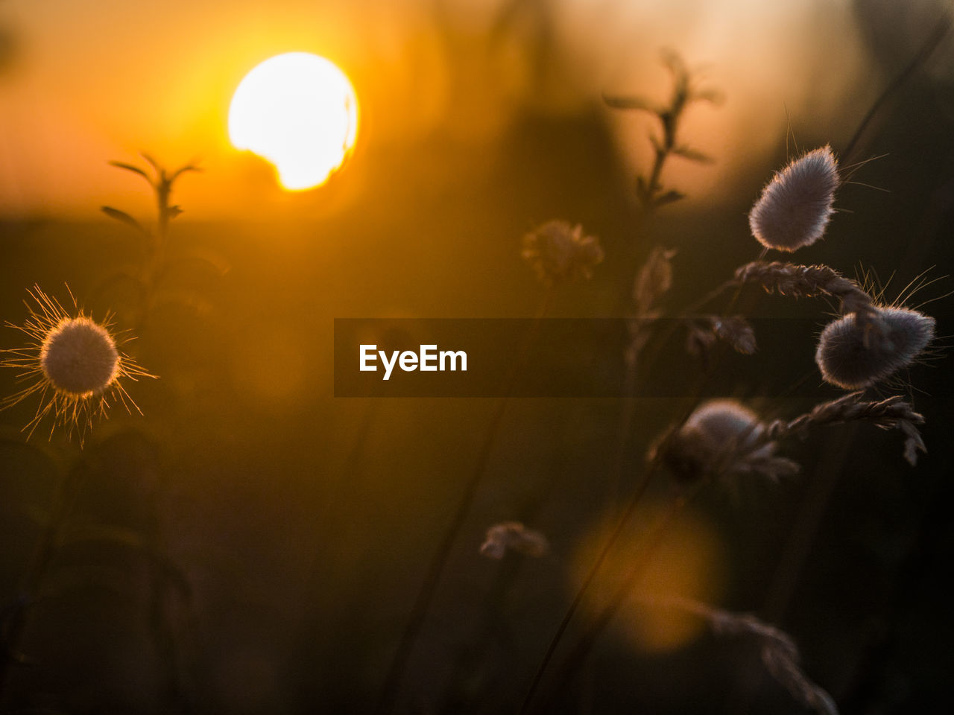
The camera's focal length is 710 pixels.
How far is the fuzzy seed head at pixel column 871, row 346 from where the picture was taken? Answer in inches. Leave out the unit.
4.8

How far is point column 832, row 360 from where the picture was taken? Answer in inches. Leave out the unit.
5.1

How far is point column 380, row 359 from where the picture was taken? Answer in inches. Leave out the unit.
6.9

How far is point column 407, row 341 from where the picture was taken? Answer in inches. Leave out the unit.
7.1

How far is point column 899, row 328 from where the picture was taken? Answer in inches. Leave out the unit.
5.0

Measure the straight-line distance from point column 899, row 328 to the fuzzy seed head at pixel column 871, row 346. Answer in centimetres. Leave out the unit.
0.8

